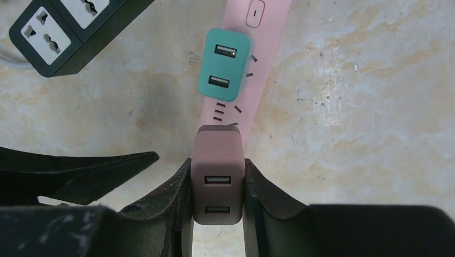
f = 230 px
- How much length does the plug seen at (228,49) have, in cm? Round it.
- ~4 centimetres.
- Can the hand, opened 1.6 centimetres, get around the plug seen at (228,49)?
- Nope.
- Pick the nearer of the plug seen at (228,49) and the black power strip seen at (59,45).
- The plug.
